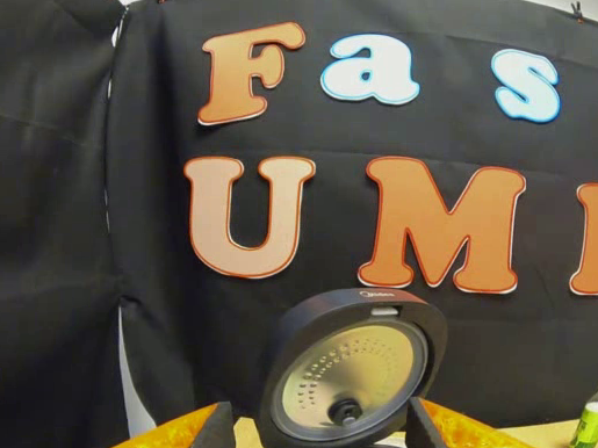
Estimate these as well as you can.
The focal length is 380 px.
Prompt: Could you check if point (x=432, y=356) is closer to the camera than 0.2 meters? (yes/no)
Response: no

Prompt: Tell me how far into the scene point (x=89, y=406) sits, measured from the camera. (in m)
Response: about 0.720 meters

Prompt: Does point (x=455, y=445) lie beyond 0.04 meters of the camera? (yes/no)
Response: yes

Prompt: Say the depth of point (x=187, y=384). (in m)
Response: about 0.935 meters

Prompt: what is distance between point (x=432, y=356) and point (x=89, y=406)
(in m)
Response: about 0.834 meters

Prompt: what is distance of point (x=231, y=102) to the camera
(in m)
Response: about 0.851 meters

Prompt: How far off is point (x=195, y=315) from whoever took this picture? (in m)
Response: about 0.907 meters

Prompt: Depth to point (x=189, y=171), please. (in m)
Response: about 0.868 meters

